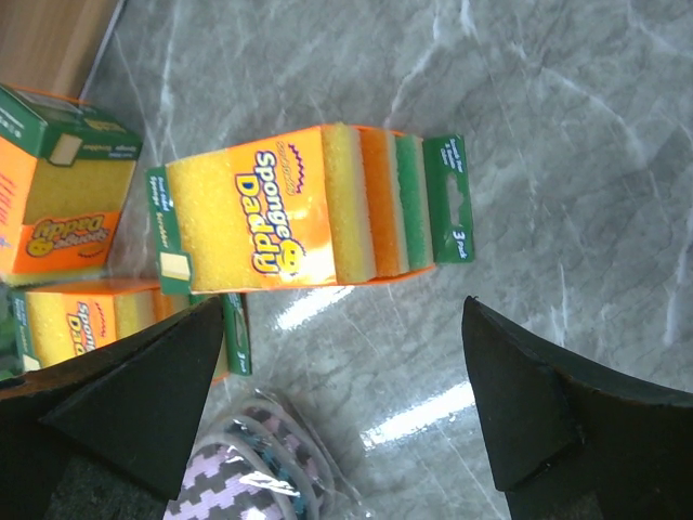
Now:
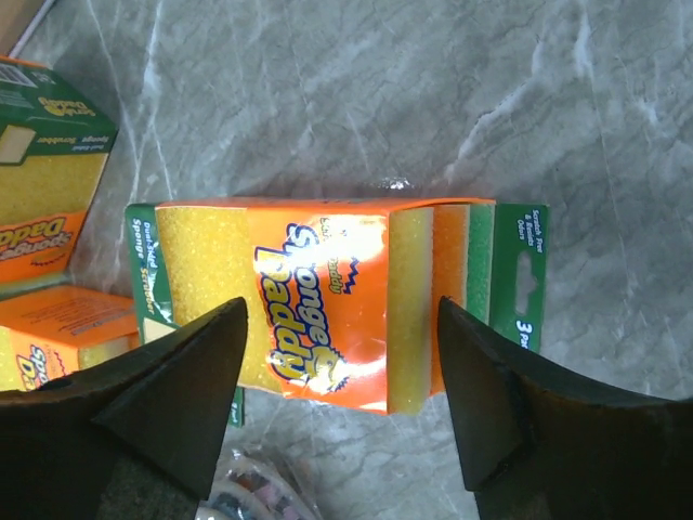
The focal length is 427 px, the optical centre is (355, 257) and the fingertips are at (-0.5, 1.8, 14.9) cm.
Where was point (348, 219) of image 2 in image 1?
[294, 138]
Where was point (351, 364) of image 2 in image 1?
[307, 249]
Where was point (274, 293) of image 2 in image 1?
[250, 206]
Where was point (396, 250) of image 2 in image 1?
[328, 154]
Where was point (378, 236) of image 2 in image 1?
[315, 145]
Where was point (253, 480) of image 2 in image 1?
[261, 414]
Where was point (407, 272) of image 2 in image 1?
[339, 169]
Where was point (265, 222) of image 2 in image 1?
[241, 155]
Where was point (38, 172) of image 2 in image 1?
[83, 174]
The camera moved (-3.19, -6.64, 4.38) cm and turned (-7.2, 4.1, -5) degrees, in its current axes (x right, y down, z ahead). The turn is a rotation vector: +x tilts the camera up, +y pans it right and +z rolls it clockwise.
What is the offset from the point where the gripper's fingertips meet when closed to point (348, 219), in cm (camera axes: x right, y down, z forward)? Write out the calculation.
Match in image 1: (294, 138)
Lens distortion: small
Corrected for the turn = (294, 138) rotated by (7.2, -4.1, 5) degrees = (273, 69)
Parallax in y = 69 - 219 = -150 px
Pixels from centre = 69 - 257 = -188 px
Depth = (focal length * move down - pixels from centre * move ahead) / parallax = (427 * (-6.64) - (-188) * 4.38) / (-150) = (-2835.28 - (-823.44)) / (-150) = -2011.84 / (-150) = 13.4 cm
Right of the camera = (x - centre x) * depth / focal length = (348 - 355) * 13.4 / 427 = -0.2 cm
Down from the camera = (y - centre y) * depth / focal length = (219 - 257) * 13.4 / 427 = -1.2 cm
Offset = (right, down, depth) - fingertips = (-0.2, -1.2, 13.4) - (-0.5, 1.8, 14.9) = (0.3, -3.0, -1.5) cm
Between the fingers? no
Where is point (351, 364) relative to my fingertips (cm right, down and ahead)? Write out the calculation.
Match in image 1: (307, 249)
Lens distortion: small
Corrected for the turn = (307, 249) rotated by (7.2, -4.1, 5) degrees = (278, 189)
Parallax in y = 189 - 364 = -175 px
Pixels from centre = 189 - 257 = -68 px
Depth = (focal length * move down - pixels from centre * move ahead) / parallax = (427 * (-6.64) - (-68) * 4.38) / (-175) = (-2835.28 - (-297.84)) / (-175) = -2537.44 / (-175) = 14.5 cm
Right of the camera = (x - centre x) * depth / focal length = (351 - 355) * 14.5 / 427 = -0.1 cm
Down from the camera = (y - centre y) * depth / focal length = (364 - 257) * 14.5 / 427 = 3.6 cm
Offset = (right, down, depth) - fingertips = (-0.1, 3.6, 14.5) - (-0.5, 1.8, 14.9) = (0.4, 1.8, -0.4) cm
Between the fingers? yes
